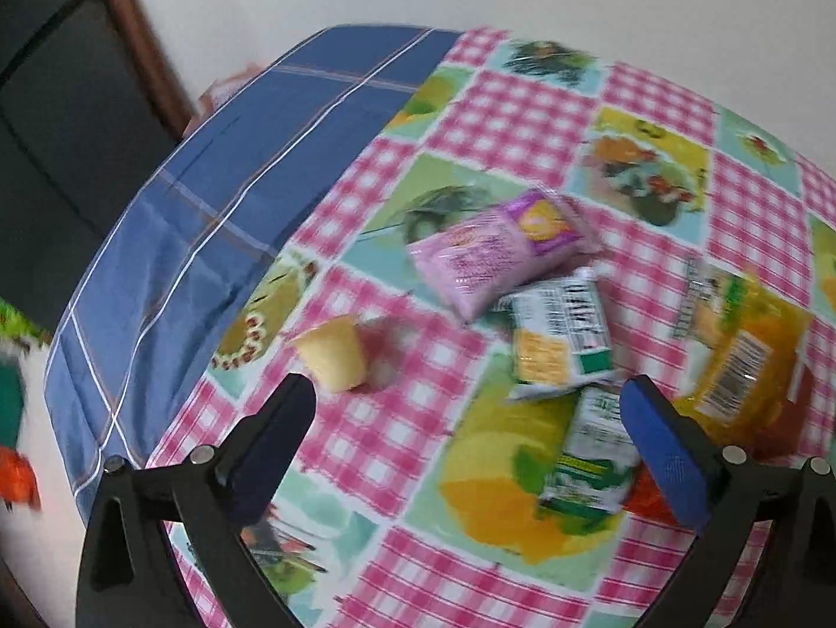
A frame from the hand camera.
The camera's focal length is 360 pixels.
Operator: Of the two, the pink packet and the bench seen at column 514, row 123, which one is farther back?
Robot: The bench is further away.
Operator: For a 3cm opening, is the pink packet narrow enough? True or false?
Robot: False
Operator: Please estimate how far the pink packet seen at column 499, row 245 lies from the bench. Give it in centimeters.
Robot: roughly 15cm
